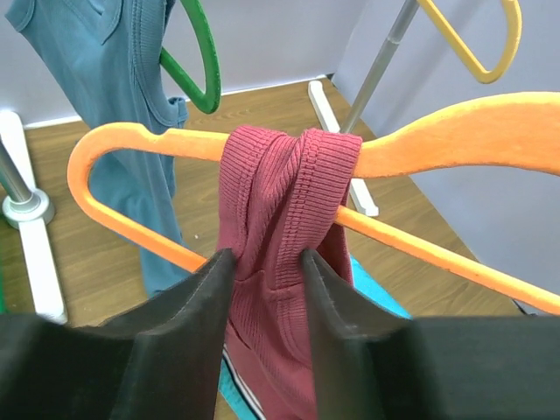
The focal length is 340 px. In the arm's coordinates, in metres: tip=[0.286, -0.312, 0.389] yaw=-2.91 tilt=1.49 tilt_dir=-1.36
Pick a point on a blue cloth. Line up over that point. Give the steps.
Blue cloth: pixel (98, 45)
Going straight down, the gripper lands at: (267, 257)
Offset right in the image ≈ -0.142 m
Offset up in the image ≈ 0.224 m
Image right, in the arm's axes = (cos(yaw), sin(yaw)) = (cos(-2.91), sin(-2.91)) = (-0.973, -0.230)
Image up, in the arm's axes = (-sin(yaw), cos(yaw)) = (0.230, -0.973)
Move = offset right × image right + offset up × image up = -0.142 × (-0.973, -0.230) + 0.224 × (0.230, -0.973) = (0.190, -0.185) m
Goal = tip + move = (0.286, -0.312) + (0.190, -0.185) = (0.476, -0.497) m
Length of the move = √(0.190² + (-0.185)²) = 0.265 m
Already lined up (within 0.02 m)? 0.265 ≥ 0.02, so no
